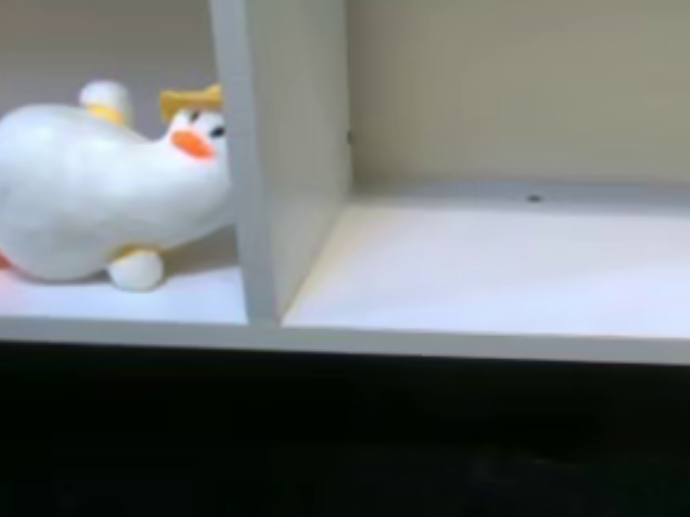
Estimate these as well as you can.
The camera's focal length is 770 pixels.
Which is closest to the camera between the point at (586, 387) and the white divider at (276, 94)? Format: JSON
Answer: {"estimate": "white divider at (276, 94)"}
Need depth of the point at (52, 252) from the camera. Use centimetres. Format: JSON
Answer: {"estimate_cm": 36.0}
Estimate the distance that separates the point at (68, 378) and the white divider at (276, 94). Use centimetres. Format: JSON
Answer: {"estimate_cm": 23.5}
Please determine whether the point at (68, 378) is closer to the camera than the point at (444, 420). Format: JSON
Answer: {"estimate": false}
